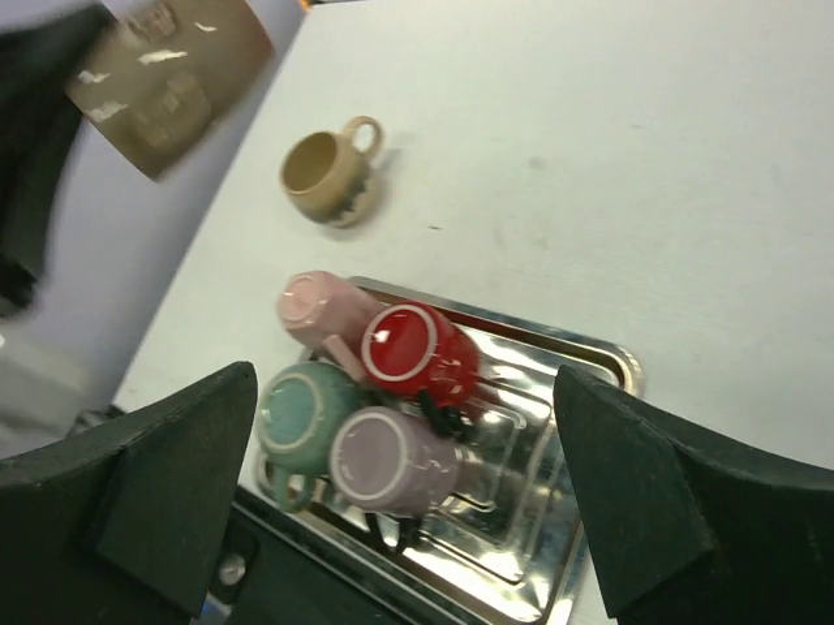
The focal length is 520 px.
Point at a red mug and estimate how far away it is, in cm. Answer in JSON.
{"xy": [415, 352], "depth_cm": 43.2}
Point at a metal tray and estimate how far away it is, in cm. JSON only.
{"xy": [497, 559], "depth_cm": 42.7}
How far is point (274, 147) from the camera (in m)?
0.754
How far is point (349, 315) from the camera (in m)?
0.483
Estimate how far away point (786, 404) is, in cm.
37.8
